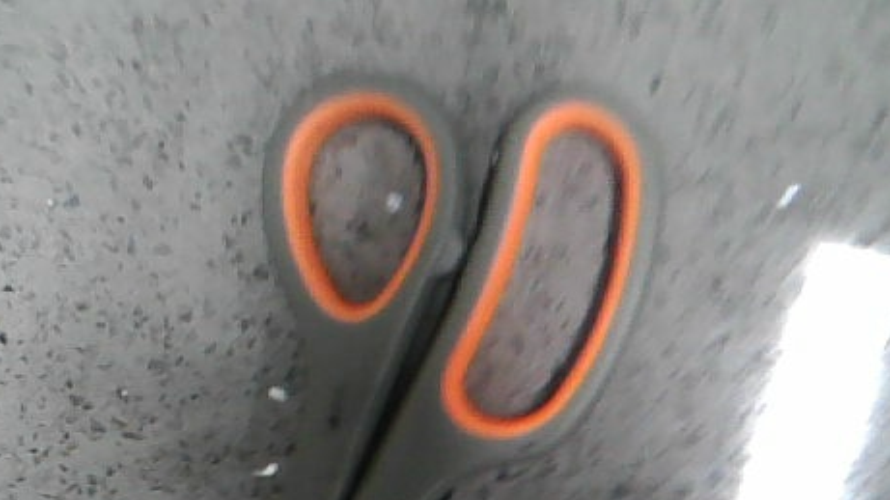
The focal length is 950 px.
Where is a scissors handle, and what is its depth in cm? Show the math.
Location: (443, 439)
Opposite edges: (442, 326), (599, 391)
Size in the image = sqrt((599 - 442)^2 + (391 - 326)^2) = 170 px
True size ≈ 3.2 cm
Depth = focal length * true size / size in the image = 950 * 3.2 / 170 = 17.9 cm
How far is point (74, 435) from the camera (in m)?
0.20
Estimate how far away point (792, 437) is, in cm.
17.9
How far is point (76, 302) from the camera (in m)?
0.20
